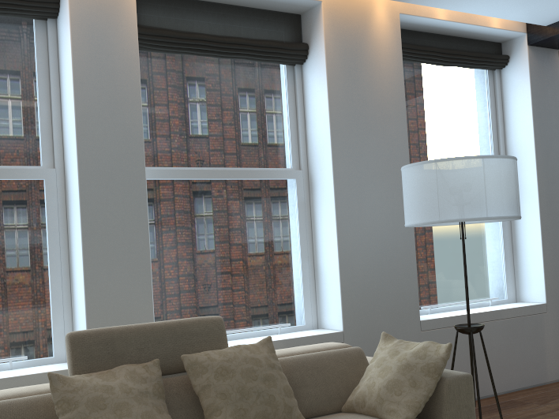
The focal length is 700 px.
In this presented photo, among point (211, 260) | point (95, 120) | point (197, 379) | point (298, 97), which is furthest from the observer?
point (298, 97)

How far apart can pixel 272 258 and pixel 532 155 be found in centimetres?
256

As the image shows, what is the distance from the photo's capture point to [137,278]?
4163 millimetres

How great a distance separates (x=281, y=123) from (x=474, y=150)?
1930mm

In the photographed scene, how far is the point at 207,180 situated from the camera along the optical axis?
4.80 meters

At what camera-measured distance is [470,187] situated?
3.92 metres

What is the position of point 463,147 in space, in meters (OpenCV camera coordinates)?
(1.60, -0.54, 6.03)

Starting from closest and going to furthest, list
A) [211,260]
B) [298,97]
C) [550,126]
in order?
[211,260], [298,97], [550,126]

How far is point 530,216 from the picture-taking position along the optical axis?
598cm

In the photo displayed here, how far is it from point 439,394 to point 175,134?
8.08 feet

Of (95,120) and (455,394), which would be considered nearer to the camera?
(455,394)

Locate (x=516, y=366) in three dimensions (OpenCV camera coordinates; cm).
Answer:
(194, 128, 562)

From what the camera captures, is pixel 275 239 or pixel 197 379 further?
pixel 275 239

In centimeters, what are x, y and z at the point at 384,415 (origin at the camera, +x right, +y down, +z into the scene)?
(51, 100, 337)

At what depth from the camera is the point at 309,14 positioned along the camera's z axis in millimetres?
5116

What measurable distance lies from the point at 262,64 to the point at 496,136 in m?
2.37

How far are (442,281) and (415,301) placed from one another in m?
0.68

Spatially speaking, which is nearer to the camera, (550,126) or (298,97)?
(298,97)

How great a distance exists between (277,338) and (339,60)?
6.57 feet

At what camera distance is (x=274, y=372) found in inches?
135

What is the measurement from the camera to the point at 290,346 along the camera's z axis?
462 centimetres

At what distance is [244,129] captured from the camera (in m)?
5.01

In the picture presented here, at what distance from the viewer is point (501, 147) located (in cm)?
620
